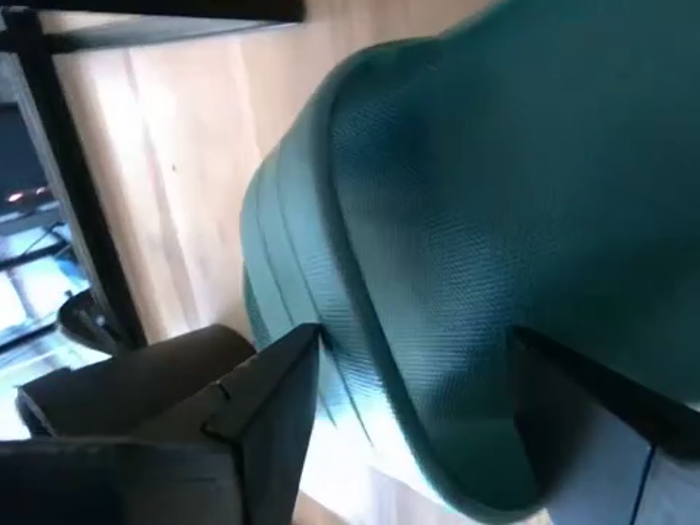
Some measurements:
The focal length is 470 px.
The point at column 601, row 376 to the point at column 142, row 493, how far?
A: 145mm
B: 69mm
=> B
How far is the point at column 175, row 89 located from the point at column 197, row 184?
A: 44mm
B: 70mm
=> A
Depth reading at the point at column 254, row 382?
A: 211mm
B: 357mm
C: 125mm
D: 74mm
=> D
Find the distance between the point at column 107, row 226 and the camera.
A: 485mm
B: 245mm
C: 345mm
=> C
